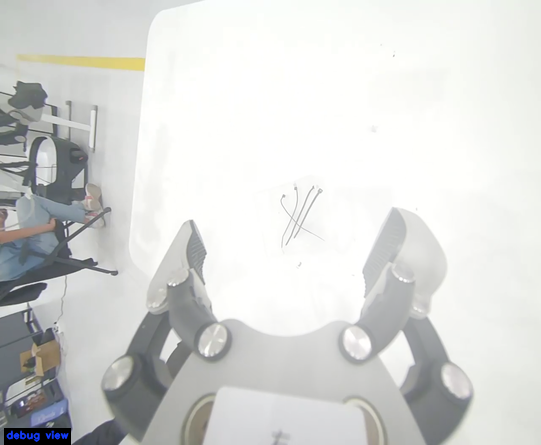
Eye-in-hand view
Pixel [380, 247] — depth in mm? approximately 91 mm
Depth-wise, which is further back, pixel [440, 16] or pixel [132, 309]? pixel [132, 309]
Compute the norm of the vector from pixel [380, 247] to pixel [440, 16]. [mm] approximately 262 mm
